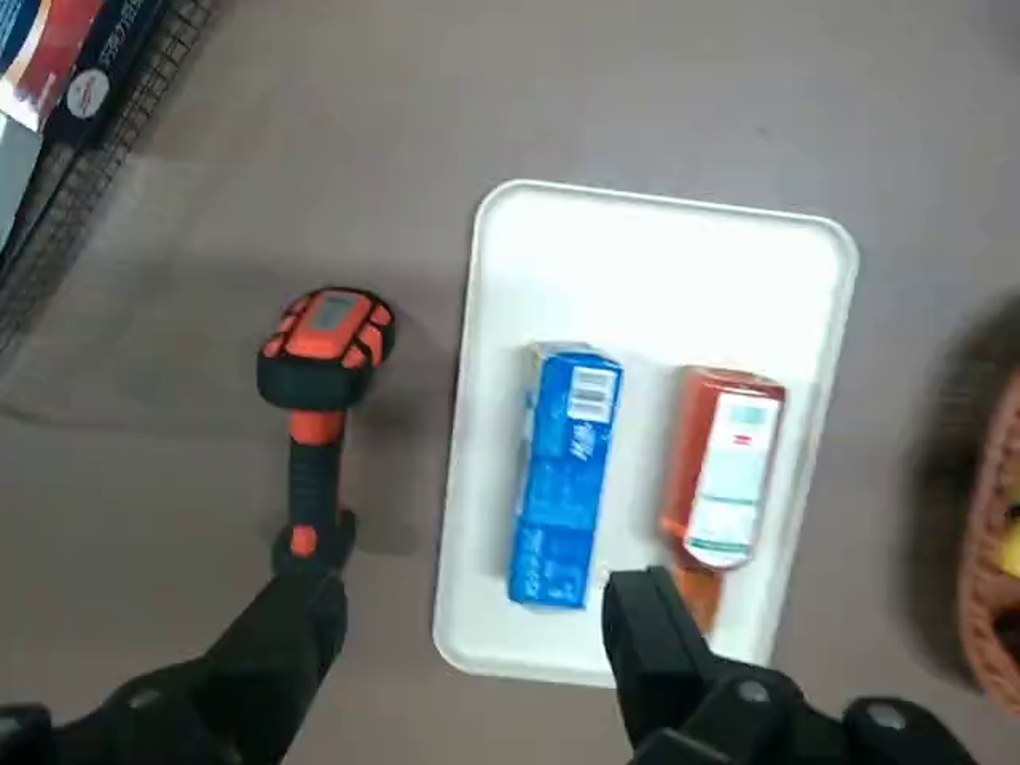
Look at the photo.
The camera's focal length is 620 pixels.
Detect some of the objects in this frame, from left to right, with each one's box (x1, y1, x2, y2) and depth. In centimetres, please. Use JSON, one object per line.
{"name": "black wire basket", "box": [0, 0, 217, 371], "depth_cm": 40.6}
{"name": "orange black handheld scanner", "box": [257, 287, 395, 571], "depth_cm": 36.2}
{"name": "white tray", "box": [434, 182, 857, 685], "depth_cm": 43.6}
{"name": "blue box", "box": [508, 344, 623, 609], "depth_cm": 39.4}
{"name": "orange bottle", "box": [660, 367, 786, 630], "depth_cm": 39.5}
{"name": "brown wicker basket", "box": [958, 373, 1020, 714], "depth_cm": 46.8}

